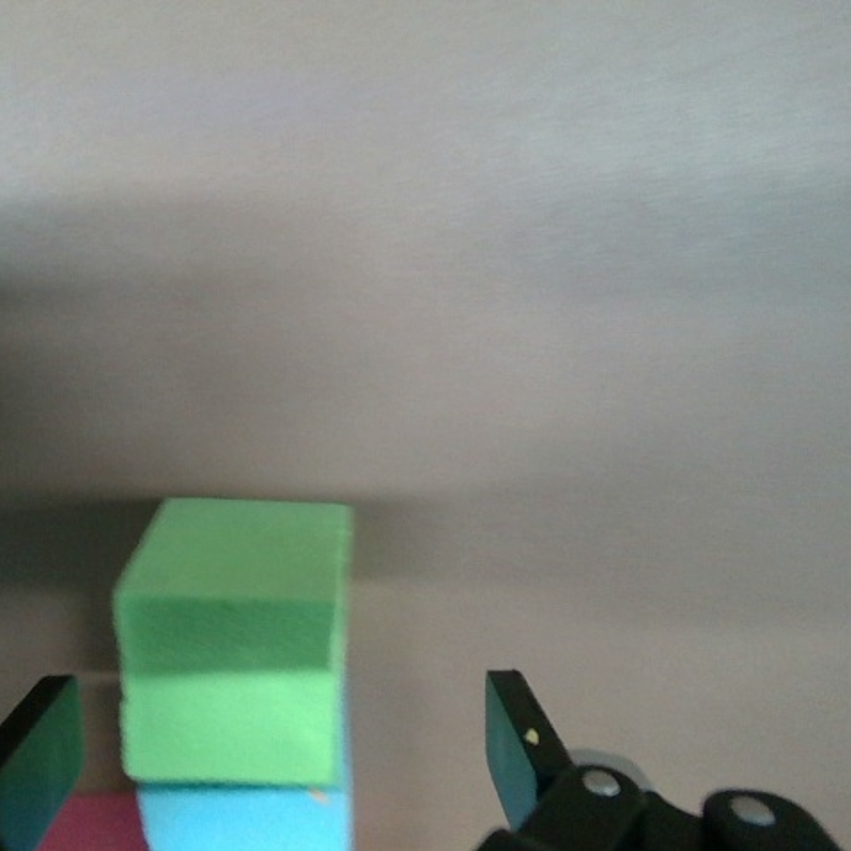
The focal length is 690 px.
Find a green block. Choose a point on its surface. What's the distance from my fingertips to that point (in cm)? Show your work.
Where the fingertips would meet: pixel (285, 682), depth ≈ 16.4 cm
Green block: pixel (229, 598), depth ≈ 16.7 cm
Ahead = object depth - fingertip depth = 16.7 - 16.4 = 0.3 cm
Right of the fingertips ≈ -1.4 cm
Down from the fingertips ≈ -1.9 cm
Straight-line distance = √(ahead² + right² + down²) = √(0.3² + (-1.4)² + (-1.9)²) = 2.4 cm
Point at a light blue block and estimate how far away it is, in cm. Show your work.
Position in the image: (190, 819)
Opposite edges: (140, 799), (350, 794)
Size in pixels = √((350 - 140)² + (799 - 794)²) = 210 px
Actual size ≈ 5.7 cm
Distance = focal length · actual size / size in pixels = 690 · 5.7 / 210 = 18.7 cm
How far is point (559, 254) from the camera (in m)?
0.204
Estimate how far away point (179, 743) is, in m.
0.177
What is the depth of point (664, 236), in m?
0.202
